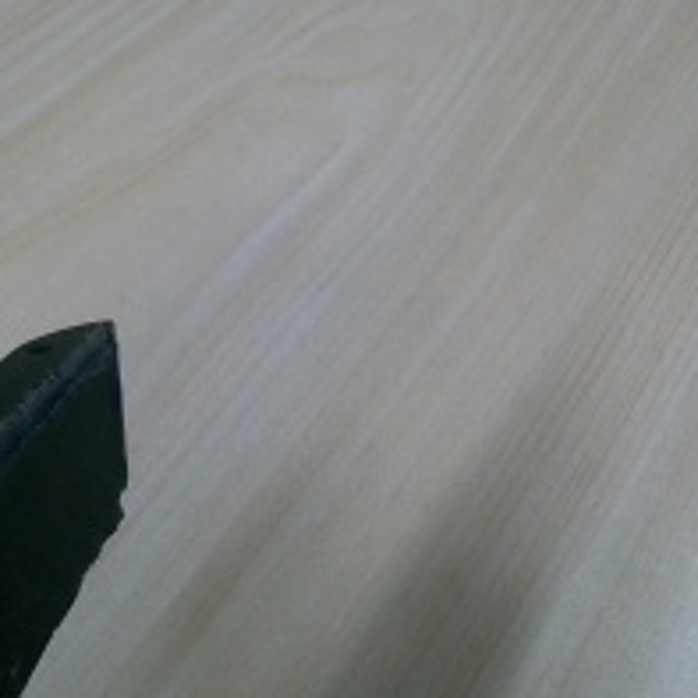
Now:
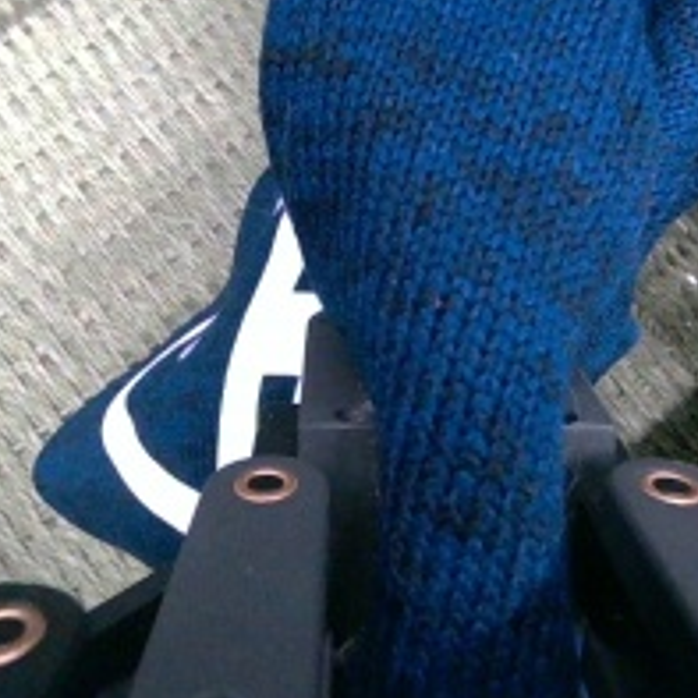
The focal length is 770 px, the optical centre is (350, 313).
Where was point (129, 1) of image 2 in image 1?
out of view
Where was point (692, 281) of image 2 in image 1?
out of view
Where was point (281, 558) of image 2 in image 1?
on the gripper
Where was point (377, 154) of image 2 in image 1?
out of view
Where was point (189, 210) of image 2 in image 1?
out of view
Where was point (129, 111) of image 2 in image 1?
out of view
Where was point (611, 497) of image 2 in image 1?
on the gripper
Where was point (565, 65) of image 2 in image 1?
out of view
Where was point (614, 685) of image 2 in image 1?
on the gripper
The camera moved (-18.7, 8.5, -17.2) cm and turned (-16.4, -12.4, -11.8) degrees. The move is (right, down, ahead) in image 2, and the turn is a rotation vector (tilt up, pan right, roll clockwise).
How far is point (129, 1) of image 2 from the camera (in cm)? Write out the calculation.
In image 1: out of view, so can't triangulate
Depth by eye: about 33.3 cm
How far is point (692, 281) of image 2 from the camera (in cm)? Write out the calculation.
In image 1: out of view, so can't triangulate
Depth by eye: about 23.1 cm
